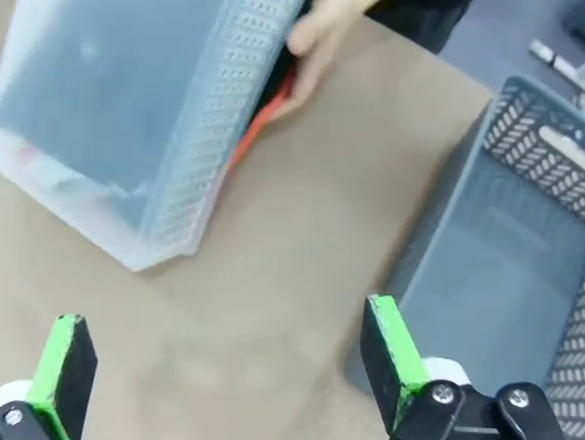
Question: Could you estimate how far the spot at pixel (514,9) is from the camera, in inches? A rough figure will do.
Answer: 73

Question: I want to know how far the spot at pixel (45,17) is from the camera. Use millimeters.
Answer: 307

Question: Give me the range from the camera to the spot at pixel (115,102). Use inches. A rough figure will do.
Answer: 12

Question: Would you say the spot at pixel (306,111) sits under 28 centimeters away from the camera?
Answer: no

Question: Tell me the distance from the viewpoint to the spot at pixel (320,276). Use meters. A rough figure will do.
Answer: 0.44

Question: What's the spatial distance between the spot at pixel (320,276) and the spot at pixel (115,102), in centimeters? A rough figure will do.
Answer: 24

